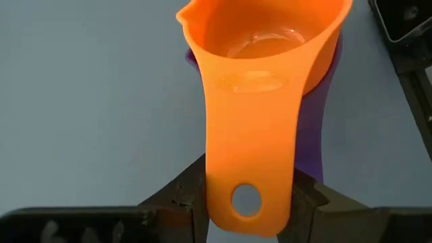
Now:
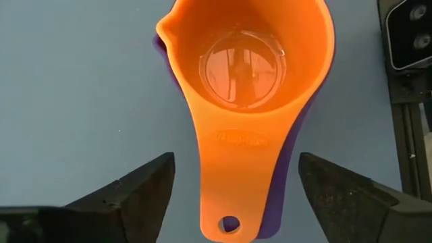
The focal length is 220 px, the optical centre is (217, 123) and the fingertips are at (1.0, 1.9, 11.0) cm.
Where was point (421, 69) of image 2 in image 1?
[417, 38]
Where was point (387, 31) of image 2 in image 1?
[378, 10]
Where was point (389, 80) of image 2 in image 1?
[391, 54]
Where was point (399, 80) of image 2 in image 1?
[400, 52]
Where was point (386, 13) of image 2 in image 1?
out of view
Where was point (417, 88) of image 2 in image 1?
[419, 55]
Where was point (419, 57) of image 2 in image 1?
[412, 26]
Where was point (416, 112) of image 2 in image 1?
[423, 78]
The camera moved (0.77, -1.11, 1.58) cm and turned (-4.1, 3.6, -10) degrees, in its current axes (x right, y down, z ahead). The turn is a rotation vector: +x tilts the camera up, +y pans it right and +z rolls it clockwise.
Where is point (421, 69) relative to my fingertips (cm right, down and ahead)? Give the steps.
Same point in image 1: (417, 38)
Lens distortion: small
With the camera's turn undone = (417, 38) rotated by (4.1, -3.6, 10) degrees = (410, 59)
Disparity in x = 410 - 421 = -11 px
Pixels from centre = 410 - 217 = 193 px
Depth = (focal length * move right - pixels from centre * move ahead) / disparity = (220 * 0.77 - 193 * 1.58) / (-11) = (169.4 - 304.94) / (-11) = -135.54 / (-11) = 12.3 cm
Right of the camera ≈ 11.6 cm
Down from the camera ≈ -3.1 cm
Offset = (right, down, depth) - fingertips = (11.6, -3.1, 12.3) - (1.0, 1.9, 11.0) = (10.6, -5.0, 1.3) cm
Between the fingers? no
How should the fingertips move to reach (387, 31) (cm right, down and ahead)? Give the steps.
Same point in image 1: (378, 10)
Lens distortion: small
With the camera's turn undone = (378, 10) rotated by (4.1, -3.6, 10) degrees = (381, 24)
Disparity in y = 24 - 31 = -7 px, too small to triangulate
Depth ≈ 13.8 cm
Right of the camera ≈ 10.8 cm
Down from the camera ≈ -5.9 cm
Offset = (right, down, depth) - fingertips = (10.8, -5.9, 13.8) - (1.0, 1.9, 11.0) = (9.8, -7.8, 2.8) cm
Between the fingers? no
